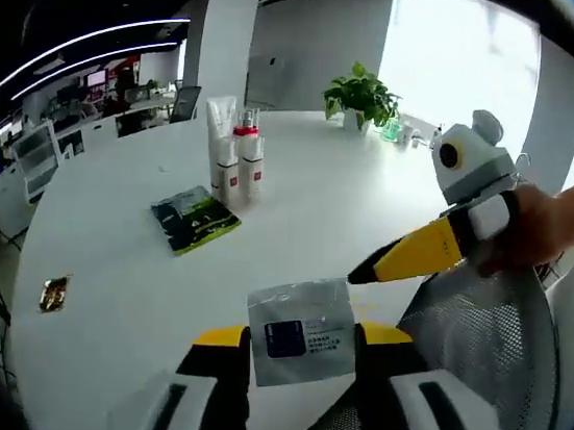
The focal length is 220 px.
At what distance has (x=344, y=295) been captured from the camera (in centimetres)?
12.5

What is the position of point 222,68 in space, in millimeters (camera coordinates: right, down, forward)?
(-852, -1867, 2257)

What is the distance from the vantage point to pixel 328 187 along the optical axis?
0.477 m

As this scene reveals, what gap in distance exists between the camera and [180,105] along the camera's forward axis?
1.839m

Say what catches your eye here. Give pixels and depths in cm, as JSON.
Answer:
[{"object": "sachet", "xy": [303, 331], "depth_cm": 10.8}]

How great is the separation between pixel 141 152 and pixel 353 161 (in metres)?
0.696

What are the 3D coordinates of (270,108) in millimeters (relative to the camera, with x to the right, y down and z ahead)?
(-284, -1671, 3175)

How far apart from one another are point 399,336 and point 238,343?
0.244 ft

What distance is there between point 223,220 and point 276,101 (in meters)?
3.216

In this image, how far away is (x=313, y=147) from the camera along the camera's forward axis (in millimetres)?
719

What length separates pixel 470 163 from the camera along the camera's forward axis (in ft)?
0.424

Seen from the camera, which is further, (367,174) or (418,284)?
(367,174)

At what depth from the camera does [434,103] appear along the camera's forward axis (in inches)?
66.06

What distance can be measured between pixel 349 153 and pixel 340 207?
0.376 metres

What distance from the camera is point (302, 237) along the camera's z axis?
331mm

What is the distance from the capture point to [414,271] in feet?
0.298

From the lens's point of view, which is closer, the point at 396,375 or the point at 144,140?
the point at 396,375

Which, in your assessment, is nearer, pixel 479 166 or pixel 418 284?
pixel 479 166
